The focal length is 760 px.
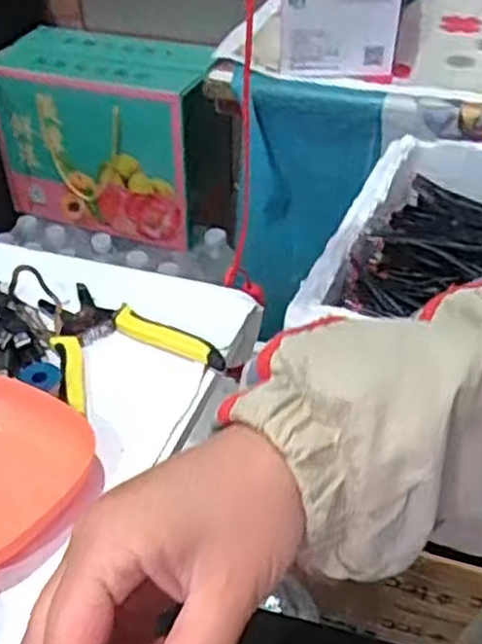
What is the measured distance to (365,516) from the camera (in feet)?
0.911

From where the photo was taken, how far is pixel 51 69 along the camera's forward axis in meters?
1.085

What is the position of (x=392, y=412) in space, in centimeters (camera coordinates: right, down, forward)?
(5.1, 3.2, 26.4)

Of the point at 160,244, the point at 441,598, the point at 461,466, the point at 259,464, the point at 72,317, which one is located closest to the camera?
the point at 259,464

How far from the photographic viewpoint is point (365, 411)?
0.264 m

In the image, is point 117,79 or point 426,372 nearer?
point 426,372

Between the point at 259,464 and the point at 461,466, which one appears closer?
the point at 259,464

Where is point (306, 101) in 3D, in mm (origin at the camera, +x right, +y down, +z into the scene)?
(66, -227, 869)

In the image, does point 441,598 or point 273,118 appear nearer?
point 441,598

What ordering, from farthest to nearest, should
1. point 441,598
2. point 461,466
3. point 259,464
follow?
point 441,598 > point 461,466 > point 259,464

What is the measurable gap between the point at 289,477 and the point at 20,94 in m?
0.969

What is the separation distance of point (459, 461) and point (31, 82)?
931 mm

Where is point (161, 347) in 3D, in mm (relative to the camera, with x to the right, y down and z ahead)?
(-59, 20, 565)

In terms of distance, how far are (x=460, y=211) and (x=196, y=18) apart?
0.537 metres

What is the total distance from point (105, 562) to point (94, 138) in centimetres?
94.7

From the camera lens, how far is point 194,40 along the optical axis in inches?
45.79

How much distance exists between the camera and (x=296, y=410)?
273 millimetres

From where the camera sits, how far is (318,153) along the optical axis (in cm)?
92.3

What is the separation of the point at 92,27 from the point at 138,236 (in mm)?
310

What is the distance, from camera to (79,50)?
1.134 metres

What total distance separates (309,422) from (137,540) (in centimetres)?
7.5

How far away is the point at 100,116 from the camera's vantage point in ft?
3.529

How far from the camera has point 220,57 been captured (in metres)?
0.894
